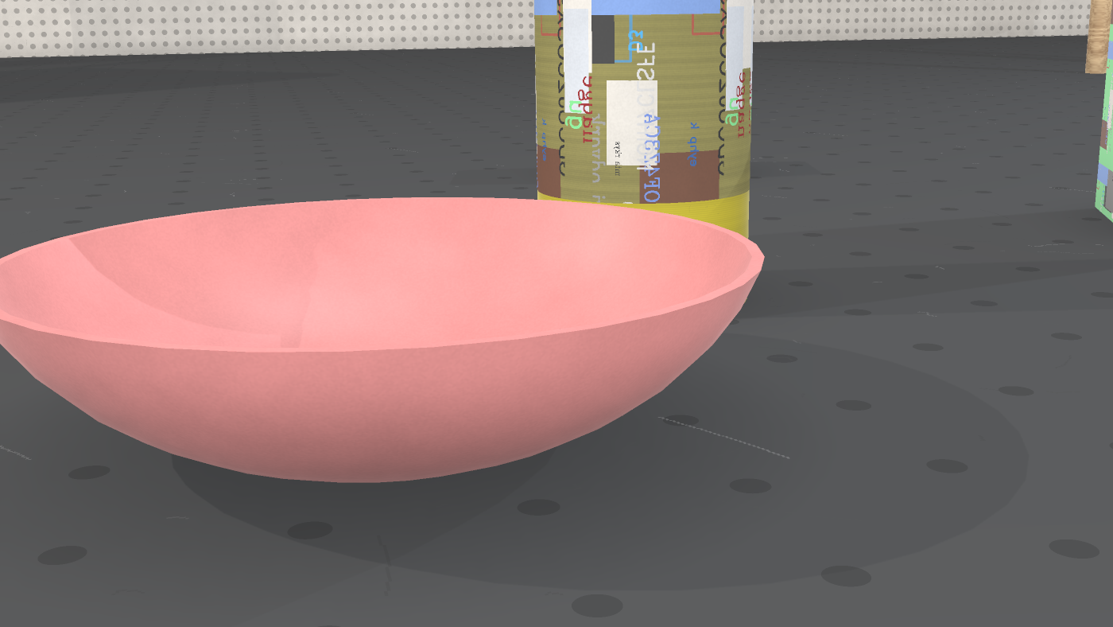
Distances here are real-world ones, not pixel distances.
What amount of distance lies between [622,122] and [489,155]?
0.504 metres

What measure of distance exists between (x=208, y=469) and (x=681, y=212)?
0.192 metres

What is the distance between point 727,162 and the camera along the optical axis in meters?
0.440

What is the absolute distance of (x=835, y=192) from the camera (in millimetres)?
728

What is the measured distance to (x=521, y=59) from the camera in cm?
247.7

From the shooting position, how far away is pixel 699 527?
268mm

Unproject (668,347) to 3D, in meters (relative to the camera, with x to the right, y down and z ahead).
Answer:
(0.023, 0.007, 0.269)

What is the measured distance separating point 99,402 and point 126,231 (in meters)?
0.122

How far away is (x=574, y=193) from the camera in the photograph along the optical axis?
0.440 meters

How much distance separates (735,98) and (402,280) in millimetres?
129

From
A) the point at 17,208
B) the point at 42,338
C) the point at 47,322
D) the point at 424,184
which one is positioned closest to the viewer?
the point at 42,338

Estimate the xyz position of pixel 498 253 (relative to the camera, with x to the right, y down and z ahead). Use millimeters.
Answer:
(-18, -19, 406)

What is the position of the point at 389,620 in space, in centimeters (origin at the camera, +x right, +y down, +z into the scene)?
(-2.9, 5.4, 22.9)

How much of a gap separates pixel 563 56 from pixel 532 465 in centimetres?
17.7

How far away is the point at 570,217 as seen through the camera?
0.400 metres

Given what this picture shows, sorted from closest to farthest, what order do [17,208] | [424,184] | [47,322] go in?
[47,322]
[17,208]
[424,184]

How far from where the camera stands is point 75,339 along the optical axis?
0.808 ft

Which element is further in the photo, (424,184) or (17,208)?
(424,184)

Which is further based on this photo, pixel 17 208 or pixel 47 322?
pixel 17 208

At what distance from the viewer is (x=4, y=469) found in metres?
0.306

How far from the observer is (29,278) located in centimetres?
32.9

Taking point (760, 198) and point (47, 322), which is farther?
point (760, 198)

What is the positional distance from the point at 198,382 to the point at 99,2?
2.929m
